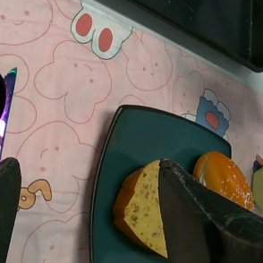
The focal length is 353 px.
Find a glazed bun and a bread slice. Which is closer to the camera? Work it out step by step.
Glazed bun: pixel (225, 179), depth: about 34.3 cm
Bread slice: pixel (145, 206), depth: about 29.6 cm
Comparison: 29.6 < 34.3
Closer: bread slice
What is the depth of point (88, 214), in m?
0.298
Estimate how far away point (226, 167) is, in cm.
35.0
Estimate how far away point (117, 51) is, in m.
0.340
